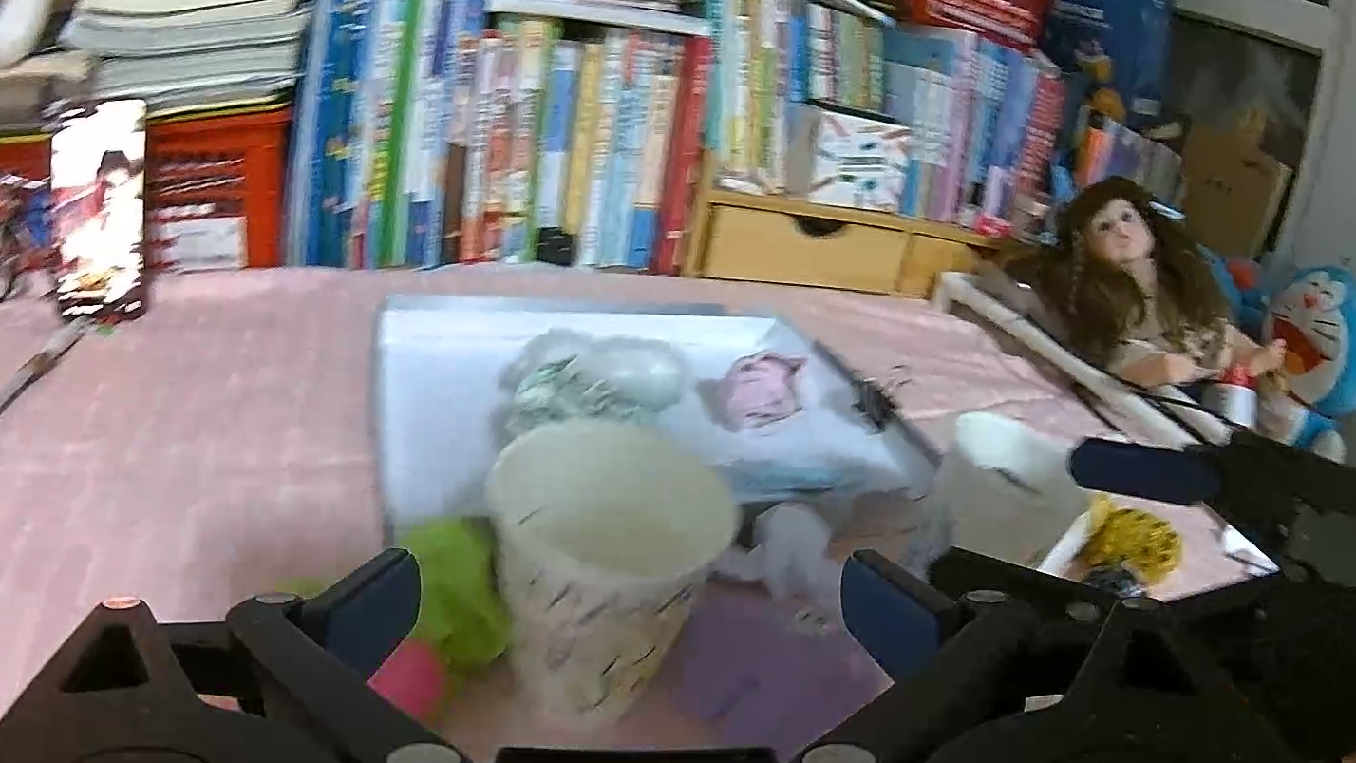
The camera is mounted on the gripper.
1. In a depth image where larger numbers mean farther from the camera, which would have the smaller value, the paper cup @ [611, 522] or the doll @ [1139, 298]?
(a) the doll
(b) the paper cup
b
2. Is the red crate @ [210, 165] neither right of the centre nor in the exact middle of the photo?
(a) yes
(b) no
a
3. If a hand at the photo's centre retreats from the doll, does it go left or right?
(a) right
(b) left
b
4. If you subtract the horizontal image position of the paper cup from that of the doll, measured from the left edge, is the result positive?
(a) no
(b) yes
b
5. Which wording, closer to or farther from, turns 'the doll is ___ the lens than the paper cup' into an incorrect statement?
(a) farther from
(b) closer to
b
